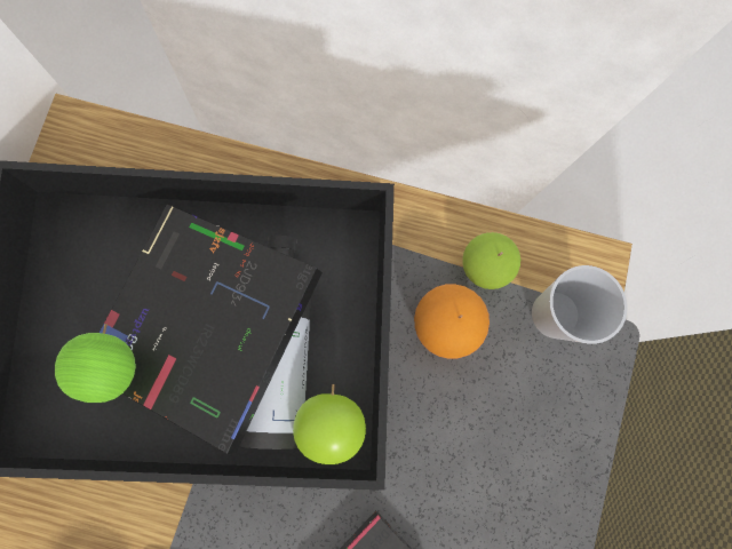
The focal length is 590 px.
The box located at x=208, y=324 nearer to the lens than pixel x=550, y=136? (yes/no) Yes
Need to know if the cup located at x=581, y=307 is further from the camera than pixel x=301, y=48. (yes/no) No
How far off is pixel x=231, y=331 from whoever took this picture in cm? Around 55.3 centimeters
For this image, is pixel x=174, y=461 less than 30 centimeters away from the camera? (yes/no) No
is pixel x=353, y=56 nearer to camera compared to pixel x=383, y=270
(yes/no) No
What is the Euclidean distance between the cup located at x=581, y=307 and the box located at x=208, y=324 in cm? Around 40.2 centimeters
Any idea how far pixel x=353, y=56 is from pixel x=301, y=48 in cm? Around 8.2 centimeters
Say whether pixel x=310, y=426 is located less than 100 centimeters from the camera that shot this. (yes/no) Yes
